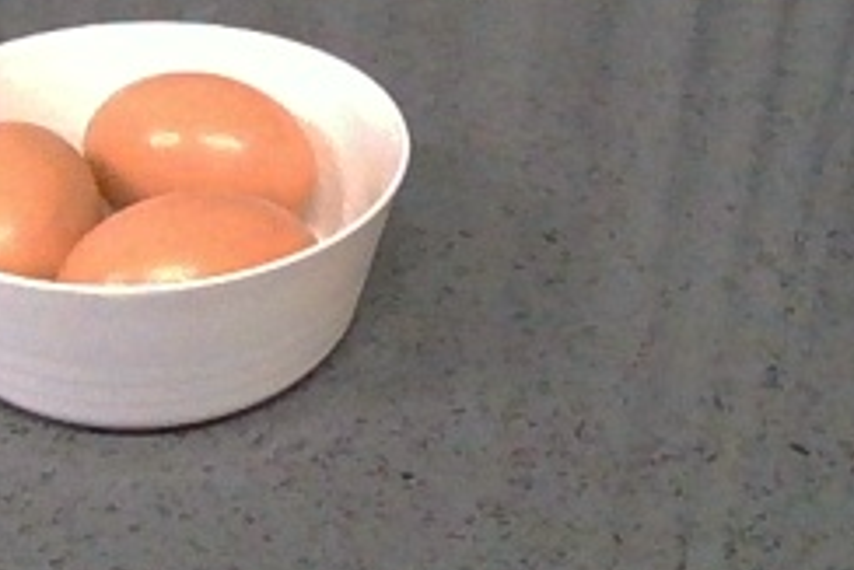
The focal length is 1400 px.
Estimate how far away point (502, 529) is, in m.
0.269
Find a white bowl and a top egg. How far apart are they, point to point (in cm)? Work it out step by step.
White bowl: pixel (173, 354), depth: about 27.0 cm
Top egg: pixel (173, 134), depth: about 32.4 cm
Difference in the image plane: about 4.5 cm
Depth difference = 32.4 - 27.0 = 5.4 cm
Straight-line distance = sqrt(difference in the image plane^2 + depth difference^2) = sqrt(4.5^2 + 5.4^2) = 7.0 cm
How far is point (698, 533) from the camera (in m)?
0.268
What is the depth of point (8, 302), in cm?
26.3
